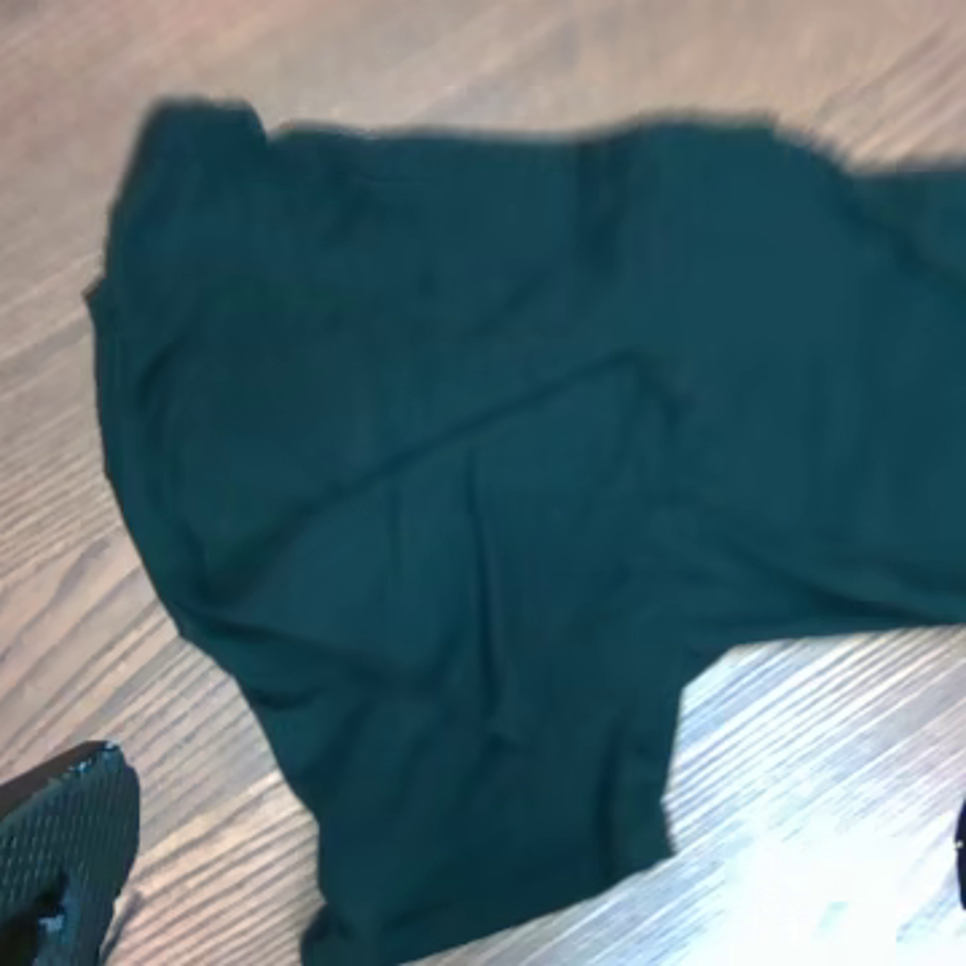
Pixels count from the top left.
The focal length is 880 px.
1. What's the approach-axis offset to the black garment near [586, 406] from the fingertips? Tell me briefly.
About 253 mm.
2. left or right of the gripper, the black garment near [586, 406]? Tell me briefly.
My answer: right.
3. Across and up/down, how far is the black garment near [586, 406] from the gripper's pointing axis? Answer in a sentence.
You'd move 11 mm right and 52 mm down.
